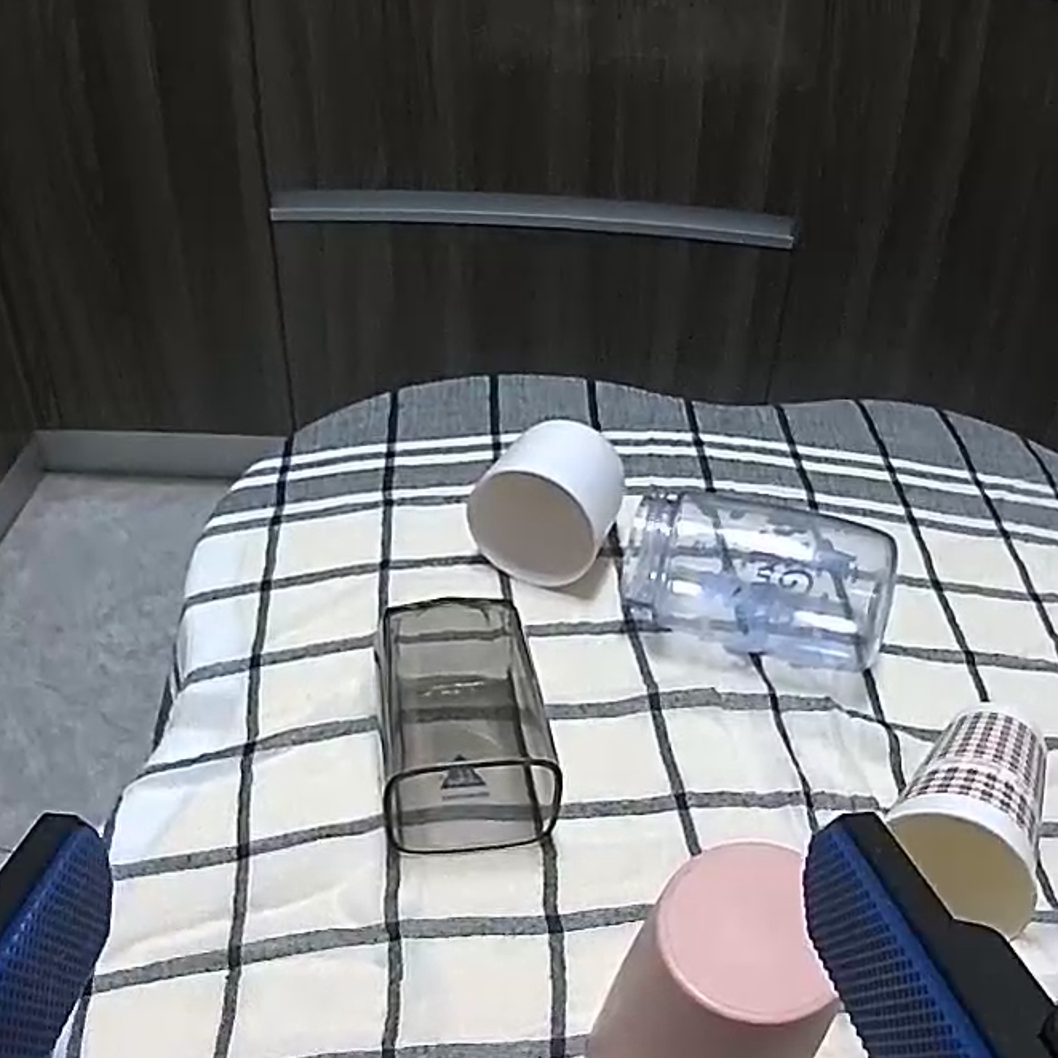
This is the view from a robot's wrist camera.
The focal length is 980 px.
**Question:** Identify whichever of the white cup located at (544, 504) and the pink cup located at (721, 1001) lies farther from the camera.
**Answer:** The white cup.

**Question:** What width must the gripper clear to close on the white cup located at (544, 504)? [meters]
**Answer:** ~0.062 m.

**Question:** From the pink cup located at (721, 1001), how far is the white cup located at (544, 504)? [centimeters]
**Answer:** ~28.1 cm.

